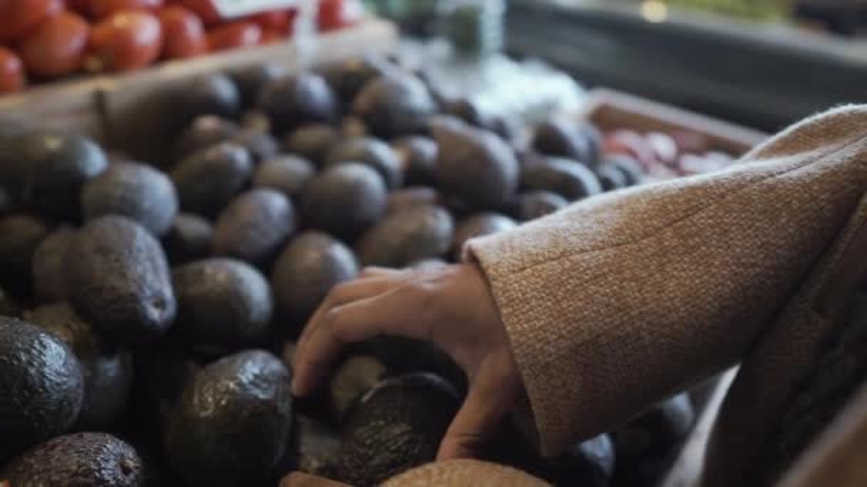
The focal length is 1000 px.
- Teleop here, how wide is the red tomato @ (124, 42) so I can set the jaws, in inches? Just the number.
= 2.3
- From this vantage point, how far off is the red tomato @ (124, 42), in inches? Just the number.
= 39.0
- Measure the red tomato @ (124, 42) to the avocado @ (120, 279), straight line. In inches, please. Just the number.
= 17.2
